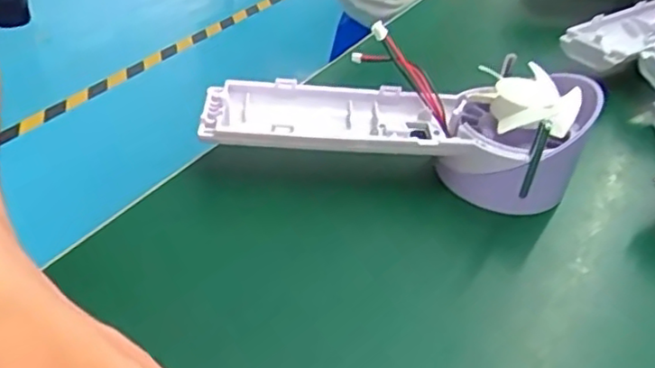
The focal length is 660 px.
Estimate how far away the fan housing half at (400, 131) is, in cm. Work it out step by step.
Edge pixels: (196, 131), (594, 123)
Physical size ≈ 18.1 cm
Size in the image = √((594 − 196)² + (131 − 123)²) = 398 px
Depth = focal length × physical size / size in the image = 660 × 18.1 / 398 = 30.0 cm
